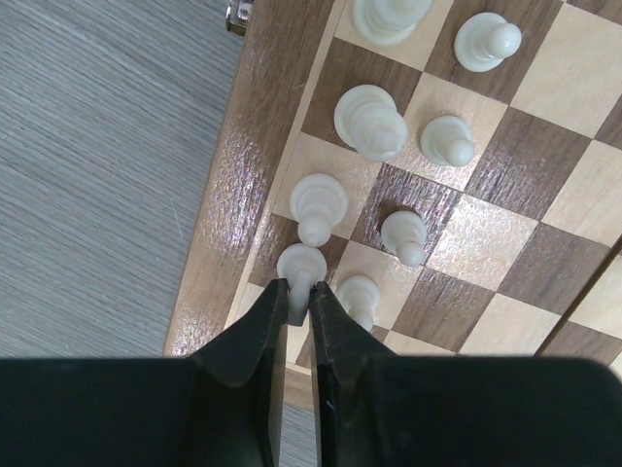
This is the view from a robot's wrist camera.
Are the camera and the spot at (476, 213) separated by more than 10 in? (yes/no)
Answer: no
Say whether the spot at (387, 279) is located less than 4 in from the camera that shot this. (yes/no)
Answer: no
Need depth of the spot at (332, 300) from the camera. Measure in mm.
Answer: 119
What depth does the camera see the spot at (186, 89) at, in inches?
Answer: 6.3
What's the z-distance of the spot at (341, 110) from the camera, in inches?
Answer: 5.1
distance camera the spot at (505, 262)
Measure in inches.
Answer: 6.1
